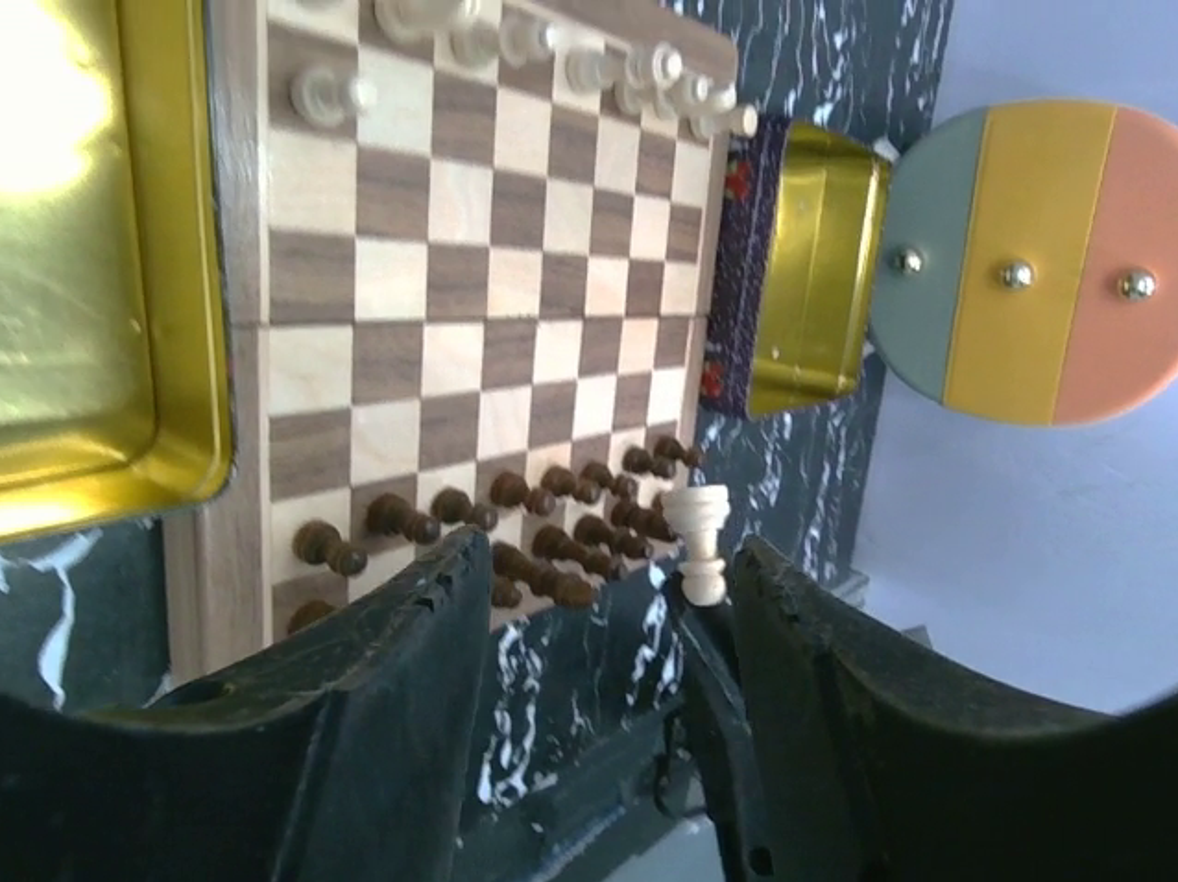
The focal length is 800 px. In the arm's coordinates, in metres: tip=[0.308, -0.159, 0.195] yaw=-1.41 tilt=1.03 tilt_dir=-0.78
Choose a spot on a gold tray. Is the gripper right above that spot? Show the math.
Gold tray: at (39, 323)
Going straight down, the gripper lands at: (175, 395)
Error right in the image ≈ -0.030 m
Error up in the image ≈ 0.026 m
Image right, in the arm's axes = (cos(yaw), sin(yaw)) = (cos(-1.41), sin(-1.41)) = (0.160, -0.987)
Image up, in the arm's axes = (-sin(yaw), cos(yaw)) = (0.987, 0.160)
Move = error right * image right + error up * image up = -0.030 * (0.160, -0.987) + 0.026 * (0.987, 0.160) = (0.021, 0.034) m
New position = tip + move = (0.308, -0.159) + (0.021, 0.034) = (0.329, -0.125) m
Distance to move = sqrt(0.021^2 + 0.034^2) = 0.040 m
Lined up (within 0.02 m)? 0.040 >= 0.02, so no
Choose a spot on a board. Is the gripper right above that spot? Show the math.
Board: at (469, 342)
Going straight down, the gripper lands at: (175, 395)
Error right in the image ≈ 0.107 m
Error up in the image ≈ 0.000 m
Image right, in the arm's axes = (cos(yaw), sin(yaw)) = (cos(-1.41), sin(-1.41)) = (0.160, -0.987)
Image up, in the arm's axes = (-sin(yaw), cos(yaw)) = (0.987, 0.160)
Move = error right * image right + error up * image up = 0.107 * (0.160, -0.987) + 0.000 * (0.987, 0.160) = (0.017, -0.106) m
New position = tip + move = (0.308, -0.159) + (0.017, -0.106) = (0.325, -0.265) m
Distance to move = sqrt(0.017^2 + (-0.106)^2) = 0.107 m
Lined up (within 0.02 m)? 0.107 >= 0.02, so no
